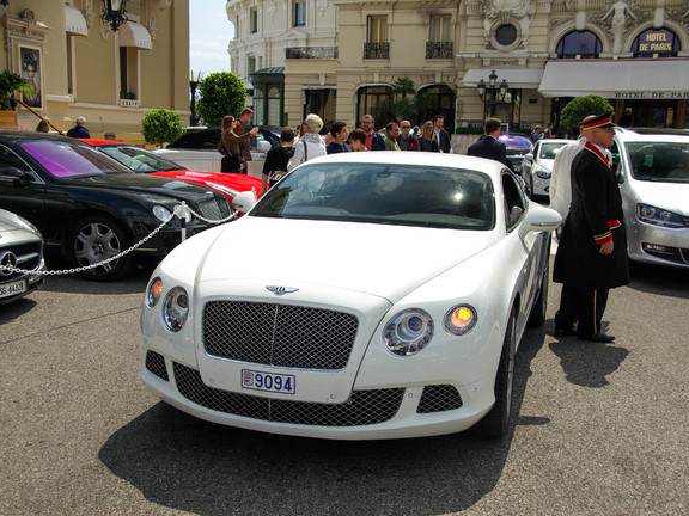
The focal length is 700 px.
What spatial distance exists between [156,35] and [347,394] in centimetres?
2960

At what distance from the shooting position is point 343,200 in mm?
4672

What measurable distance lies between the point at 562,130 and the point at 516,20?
6.66 meters

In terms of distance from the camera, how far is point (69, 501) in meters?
3.07

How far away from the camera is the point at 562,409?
4.34m

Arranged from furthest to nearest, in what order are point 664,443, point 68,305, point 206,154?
point 206,154
point 68,305
point 664,443

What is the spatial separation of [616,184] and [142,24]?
89.9 ft

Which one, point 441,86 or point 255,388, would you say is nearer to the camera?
point 255,388

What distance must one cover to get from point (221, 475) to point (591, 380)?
9.26 ft

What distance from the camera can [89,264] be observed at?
7648 millimetres

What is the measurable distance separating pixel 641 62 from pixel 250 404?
125 feet

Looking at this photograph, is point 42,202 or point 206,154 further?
point 206,154

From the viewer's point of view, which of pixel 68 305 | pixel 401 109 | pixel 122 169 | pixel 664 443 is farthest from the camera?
pixel 401 109

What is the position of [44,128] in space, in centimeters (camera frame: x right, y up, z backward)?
(-667, 289, -1561)

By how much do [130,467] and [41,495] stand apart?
419 mm

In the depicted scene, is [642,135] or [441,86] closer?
[642,135]

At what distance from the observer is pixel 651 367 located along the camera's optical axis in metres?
5.26

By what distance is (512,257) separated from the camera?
424cm

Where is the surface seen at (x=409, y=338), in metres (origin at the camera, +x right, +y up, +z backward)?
(0.30, -0.37, -3.25)

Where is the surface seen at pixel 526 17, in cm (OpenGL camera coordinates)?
(983, 1298, -3775)

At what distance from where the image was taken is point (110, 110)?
89.2 feet

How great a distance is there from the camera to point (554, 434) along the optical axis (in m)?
3.95

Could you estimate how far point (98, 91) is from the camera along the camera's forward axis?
1067 inches
